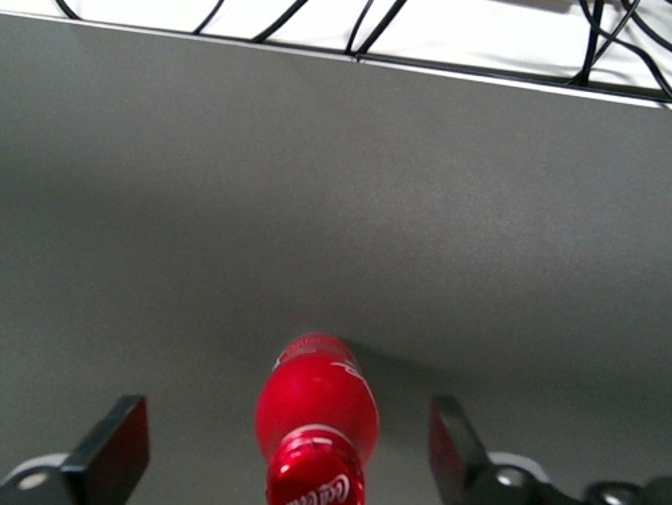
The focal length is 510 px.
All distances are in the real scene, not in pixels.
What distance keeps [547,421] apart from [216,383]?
209 mm

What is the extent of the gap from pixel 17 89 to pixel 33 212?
8.6 cm

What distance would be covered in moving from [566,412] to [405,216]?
159 millimetres

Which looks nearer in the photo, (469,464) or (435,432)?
(469,464)

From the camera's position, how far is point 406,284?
33.2cm

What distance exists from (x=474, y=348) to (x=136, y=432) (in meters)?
0.240

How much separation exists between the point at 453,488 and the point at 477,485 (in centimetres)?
1.7

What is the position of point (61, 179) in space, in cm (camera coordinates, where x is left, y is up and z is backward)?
(18.1, 4.8, -32.8)

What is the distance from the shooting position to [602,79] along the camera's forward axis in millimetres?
352

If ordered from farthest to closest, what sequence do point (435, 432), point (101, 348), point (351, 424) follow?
1. point (101, 348)
2. point (351, 424)
3. point (435, 432)

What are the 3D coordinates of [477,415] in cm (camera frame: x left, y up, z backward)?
(-8.8, -10.1, -32.7)

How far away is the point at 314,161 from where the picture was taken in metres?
0.336

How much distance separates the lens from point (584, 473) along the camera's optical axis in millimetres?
328

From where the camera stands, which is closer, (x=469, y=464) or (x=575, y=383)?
(x=469, y=464)

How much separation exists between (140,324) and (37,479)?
0.760 feet

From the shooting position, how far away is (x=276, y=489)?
5.48 inches

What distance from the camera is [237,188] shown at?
0.333m

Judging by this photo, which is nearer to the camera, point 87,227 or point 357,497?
point 357,497

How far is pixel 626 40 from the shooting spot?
0.354m

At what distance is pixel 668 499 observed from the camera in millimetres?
176

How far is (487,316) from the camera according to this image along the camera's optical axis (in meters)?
0.333

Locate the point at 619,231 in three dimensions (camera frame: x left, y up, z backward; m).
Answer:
(-0.185, 0.014, -0.341)

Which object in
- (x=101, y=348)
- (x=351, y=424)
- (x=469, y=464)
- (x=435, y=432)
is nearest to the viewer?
(x=469, y=464)
